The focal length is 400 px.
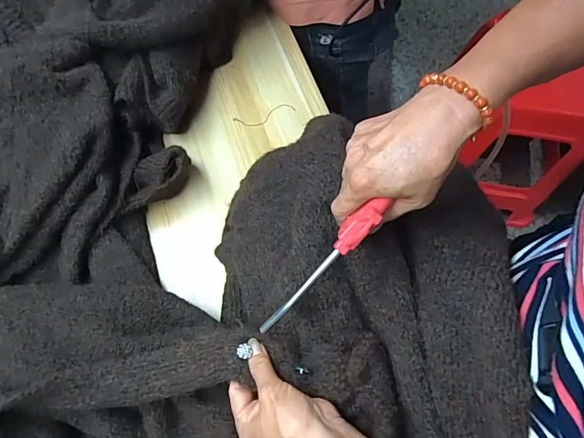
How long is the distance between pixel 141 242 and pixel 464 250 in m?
0.406

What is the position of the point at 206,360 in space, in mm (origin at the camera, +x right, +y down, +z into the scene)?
(-85, 140, 390)

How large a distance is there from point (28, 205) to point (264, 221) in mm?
289

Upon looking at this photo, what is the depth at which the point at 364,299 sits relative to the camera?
39.6 centimetres

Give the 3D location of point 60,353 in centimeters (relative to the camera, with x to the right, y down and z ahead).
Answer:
(-25.8, 15.0, 42.9)

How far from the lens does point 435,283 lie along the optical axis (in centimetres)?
36.6

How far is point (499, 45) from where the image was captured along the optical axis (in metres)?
0.310

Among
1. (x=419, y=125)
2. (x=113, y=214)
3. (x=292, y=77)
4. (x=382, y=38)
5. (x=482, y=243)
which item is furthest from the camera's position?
(x=382, y=38)

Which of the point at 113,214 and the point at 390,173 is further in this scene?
the point at 113,214

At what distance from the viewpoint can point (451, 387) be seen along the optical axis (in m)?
0.347

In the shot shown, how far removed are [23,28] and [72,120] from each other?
0.579ft

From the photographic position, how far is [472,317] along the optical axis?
1.127ft

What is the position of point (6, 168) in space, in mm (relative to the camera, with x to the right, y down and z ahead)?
(-363, -64, 484)

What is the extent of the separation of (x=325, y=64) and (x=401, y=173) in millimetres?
555

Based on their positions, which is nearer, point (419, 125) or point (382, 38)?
point (419, 125)

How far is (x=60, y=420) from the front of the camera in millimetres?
450

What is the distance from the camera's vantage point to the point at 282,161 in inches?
17.93

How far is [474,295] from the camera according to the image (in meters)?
0.347

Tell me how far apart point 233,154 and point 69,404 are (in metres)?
0.396

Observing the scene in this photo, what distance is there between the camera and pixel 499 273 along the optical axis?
353 millimetres

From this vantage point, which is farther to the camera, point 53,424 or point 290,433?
point 53,424

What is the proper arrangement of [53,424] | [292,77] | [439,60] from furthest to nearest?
[439,60] → [292,77] → [53,424]

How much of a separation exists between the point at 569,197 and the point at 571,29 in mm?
1230
